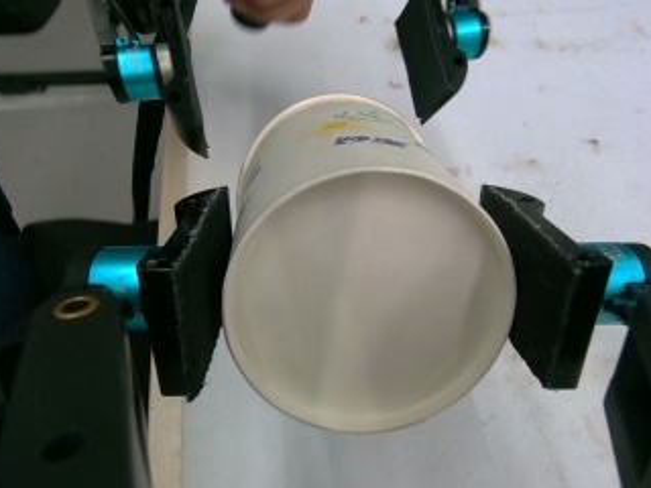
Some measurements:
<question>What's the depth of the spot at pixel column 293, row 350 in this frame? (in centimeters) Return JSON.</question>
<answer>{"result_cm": 8.4}</answer>
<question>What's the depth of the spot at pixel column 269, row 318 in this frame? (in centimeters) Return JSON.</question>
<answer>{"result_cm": 8.1}</answer>
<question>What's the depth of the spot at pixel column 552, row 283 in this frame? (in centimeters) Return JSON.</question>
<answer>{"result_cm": 7.6}</answer>
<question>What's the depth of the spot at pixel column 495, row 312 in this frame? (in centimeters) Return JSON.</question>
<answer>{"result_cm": 8.2}</answer>
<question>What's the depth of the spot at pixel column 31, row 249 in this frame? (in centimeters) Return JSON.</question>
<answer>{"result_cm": 33.8}</answer>
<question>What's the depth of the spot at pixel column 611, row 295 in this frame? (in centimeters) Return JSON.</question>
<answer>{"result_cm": 7.4}</answer>
